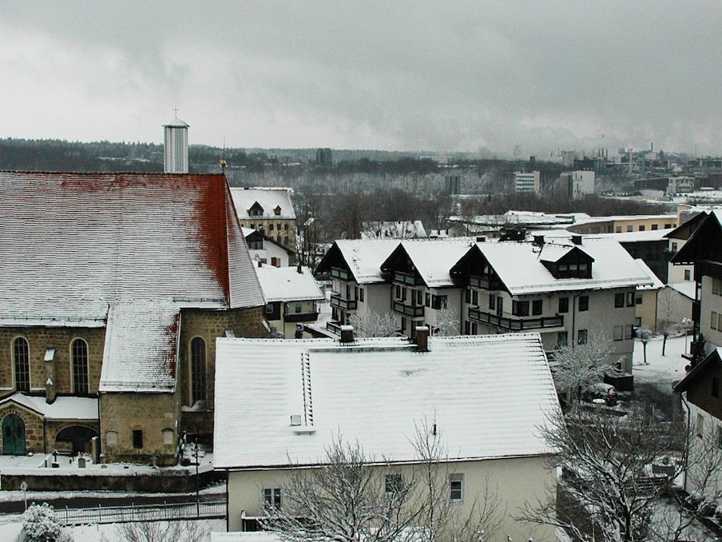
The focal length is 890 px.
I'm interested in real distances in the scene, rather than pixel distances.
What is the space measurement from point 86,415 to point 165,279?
6.49 m

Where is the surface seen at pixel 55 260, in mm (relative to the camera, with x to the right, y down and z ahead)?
(-13144, -442, 39179)

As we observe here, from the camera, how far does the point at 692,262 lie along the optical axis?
45.3 meters

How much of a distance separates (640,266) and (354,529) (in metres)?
36.1

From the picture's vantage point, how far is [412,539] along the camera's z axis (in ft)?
58.9

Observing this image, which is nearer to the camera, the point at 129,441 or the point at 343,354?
the point at 343,354

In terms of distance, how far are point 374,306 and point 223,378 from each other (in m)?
29.0

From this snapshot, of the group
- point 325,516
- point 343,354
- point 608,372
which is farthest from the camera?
point 608,372

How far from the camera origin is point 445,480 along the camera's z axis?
24.7 m

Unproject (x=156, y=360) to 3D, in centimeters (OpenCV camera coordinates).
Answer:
(-826, 365, 3646)

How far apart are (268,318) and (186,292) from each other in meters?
22.8

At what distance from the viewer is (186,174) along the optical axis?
1588 inches

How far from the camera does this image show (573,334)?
45538 millimetres

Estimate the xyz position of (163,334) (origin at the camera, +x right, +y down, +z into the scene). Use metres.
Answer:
(-8.14, 2.64, 37.26)

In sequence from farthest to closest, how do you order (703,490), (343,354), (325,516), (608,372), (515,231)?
(515,231)
(608,372)
(343,354)
(703,490)
(325,516)

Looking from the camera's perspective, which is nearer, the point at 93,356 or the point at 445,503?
the point at 445,503

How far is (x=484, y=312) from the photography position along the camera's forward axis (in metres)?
47.2

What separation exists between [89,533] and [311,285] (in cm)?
3438

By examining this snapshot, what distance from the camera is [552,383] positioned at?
1054 inches

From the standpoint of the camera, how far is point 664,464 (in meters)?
24.5

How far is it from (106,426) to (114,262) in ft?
23.9

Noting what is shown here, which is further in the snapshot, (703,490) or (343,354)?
(343,354)

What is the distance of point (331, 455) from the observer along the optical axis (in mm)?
22515
